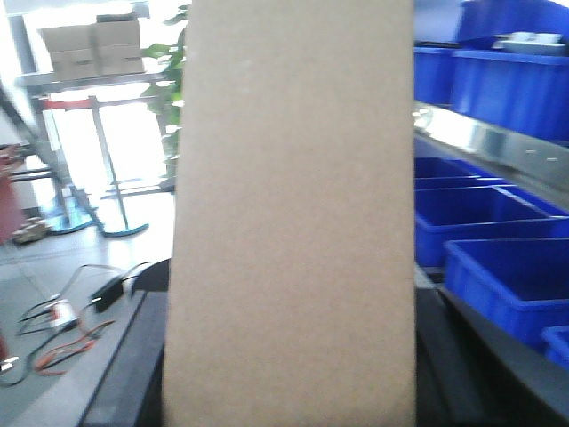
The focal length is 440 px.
Find the distance between point (69, 338) and point (279, 36).
a) 31.3 cm
b) 213.2 cm
c) 112.5 cm
d) 59.4 cm
b
What's the front-to-back distance from point (386, 31) to point (83, 264), relative to the camera?
a) 242.3 cm
b) 377.2 cm
a
What is the true 3D distance from point (365, 384) to point (259, 365)?
a) 1.9 cm
b) 3.7 cm
a
